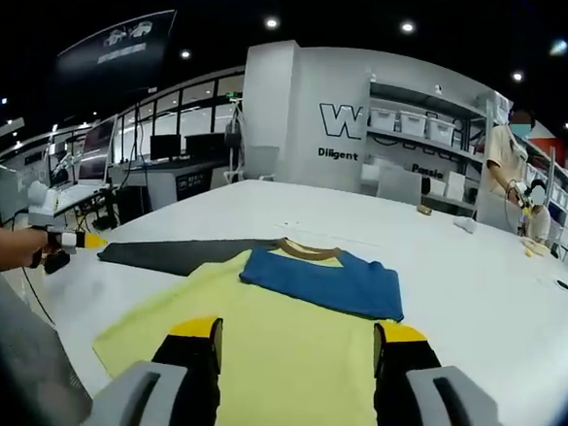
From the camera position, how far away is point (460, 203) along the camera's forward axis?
1.616 metres

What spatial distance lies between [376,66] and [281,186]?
2.432 meters

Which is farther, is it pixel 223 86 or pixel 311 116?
pixel 223 86

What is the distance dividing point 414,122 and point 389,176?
0.671 m

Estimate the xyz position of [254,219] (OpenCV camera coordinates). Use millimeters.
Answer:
(-87, 20, 610)

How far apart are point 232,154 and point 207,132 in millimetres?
1437

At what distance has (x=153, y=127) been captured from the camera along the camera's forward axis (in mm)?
3907

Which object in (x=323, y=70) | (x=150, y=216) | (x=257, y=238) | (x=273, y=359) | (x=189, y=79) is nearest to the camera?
(x=273, y=359)

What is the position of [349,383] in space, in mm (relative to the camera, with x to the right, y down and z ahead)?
(70, 183, 155)

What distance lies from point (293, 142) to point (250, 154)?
62.9cm

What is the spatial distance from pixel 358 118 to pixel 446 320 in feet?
8.666

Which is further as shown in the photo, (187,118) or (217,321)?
(187,118)

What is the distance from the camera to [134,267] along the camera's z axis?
1.072 feet

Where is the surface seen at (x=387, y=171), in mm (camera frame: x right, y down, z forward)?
(971, -409, 1730)

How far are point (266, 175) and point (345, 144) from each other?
1.100 meters

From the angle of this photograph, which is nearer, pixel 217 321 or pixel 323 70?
pixel 217 321

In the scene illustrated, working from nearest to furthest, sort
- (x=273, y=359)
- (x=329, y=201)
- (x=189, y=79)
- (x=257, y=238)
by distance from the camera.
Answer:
1. (x=273, y=359)
2. (x=257, y=238)
3. (x=329, y=201)
4. (x=189, y=79)

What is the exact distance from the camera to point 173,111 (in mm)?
3636

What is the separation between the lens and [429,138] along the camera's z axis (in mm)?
1614

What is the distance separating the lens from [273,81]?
230.3 centimetres

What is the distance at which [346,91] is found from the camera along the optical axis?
2.292 meters

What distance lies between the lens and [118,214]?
2020mm

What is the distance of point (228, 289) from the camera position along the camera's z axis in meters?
0.301
